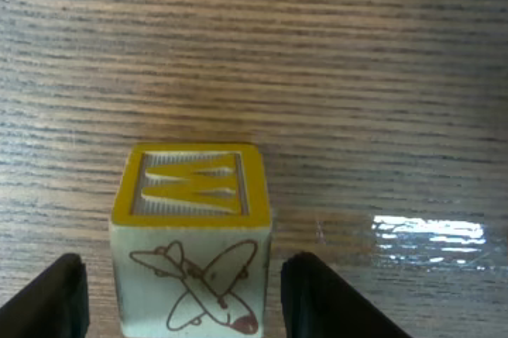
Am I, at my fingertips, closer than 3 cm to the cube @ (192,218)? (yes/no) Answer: Yes.
